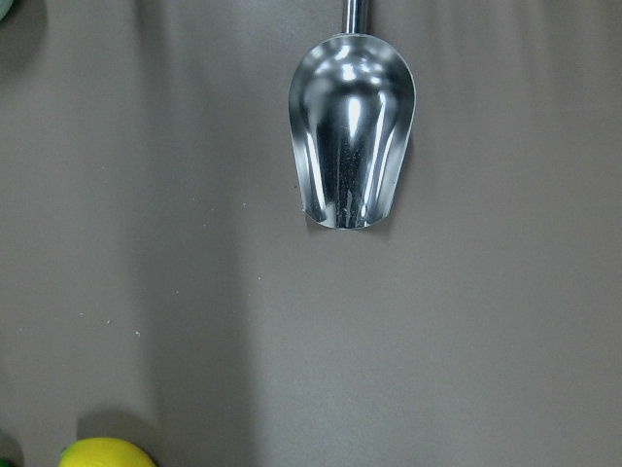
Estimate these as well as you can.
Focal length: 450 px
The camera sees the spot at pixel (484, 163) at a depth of 37.1 cm.
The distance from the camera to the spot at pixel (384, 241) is 37.4 cm.
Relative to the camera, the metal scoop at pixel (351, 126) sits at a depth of 34.3 cm.
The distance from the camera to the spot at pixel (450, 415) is 37.3 cm.
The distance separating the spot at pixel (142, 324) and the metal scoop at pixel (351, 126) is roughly 23.8 cm.
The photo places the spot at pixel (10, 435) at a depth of 38.4 cm.
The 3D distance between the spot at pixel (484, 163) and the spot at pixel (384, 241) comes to 10.4 cm.
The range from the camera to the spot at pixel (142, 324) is 38.0 cm.
